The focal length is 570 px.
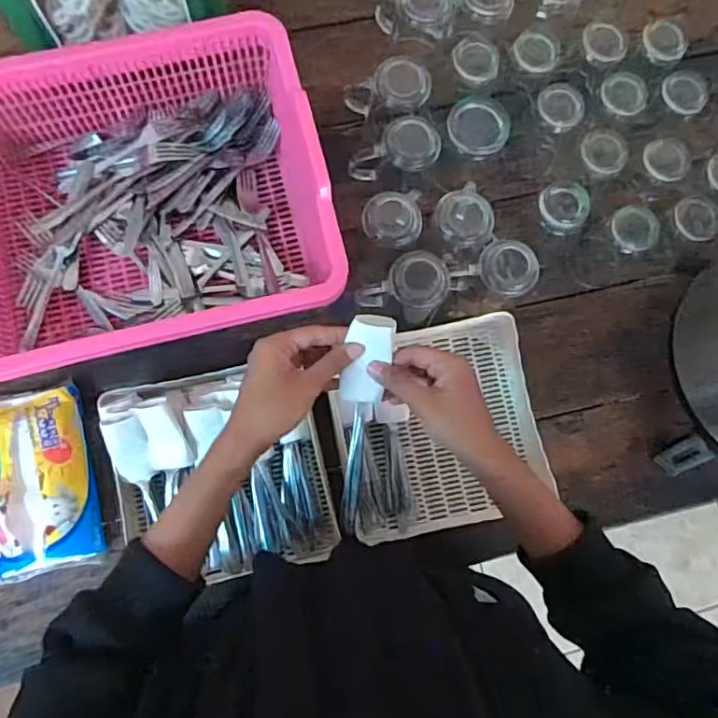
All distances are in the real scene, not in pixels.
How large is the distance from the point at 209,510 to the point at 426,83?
50.8 cm

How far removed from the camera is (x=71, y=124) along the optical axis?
2.113ft

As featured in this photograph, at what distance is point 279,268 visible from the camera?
636mm

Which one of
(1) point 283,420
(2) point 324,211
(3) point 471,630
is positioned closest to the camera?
(1) point 283,420

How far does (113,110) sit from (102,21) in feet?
0.313

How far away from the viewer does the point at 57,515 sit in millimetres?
552

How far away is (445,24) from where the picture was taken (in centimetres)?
67.7

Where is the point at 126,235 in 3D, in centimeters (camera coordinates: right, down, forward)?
(-25.5, -13.4, 62.7)

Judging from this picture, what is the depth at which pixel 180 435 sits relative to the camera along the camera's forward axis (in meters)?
0.553

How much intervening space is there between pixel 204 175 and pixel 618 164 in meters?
0.449

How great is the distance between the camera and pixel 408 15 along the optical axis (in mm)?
663

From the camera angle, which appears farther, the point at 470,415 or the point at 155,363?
the point at 155,363

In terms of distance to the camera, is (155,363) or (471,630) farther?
(155,363)

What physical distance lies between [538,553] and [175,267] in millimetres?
461

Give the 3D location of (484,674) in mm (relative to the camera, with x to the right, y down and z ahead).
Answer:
(99, 252, 444)

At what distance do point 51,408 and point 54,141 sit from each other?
301 mm

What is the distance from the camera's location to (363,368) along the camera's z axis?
469 mm

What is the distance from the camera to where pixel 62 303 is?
2.020 feet

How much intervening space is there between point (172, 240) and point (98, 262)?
85mm

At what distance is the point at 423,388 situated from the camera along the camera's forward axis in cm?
46.2

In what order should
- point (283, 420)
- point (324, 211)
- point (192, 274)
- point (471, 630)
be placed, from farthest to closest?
point (192, 274) > point (324, 211) > point (471, 630) > point (283, 420)

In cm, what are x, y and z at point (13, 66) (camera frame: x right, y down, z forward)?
(-35.4, -29.8, 59.4)

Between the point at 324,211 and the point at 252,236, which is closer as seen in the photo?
the point at 324,211
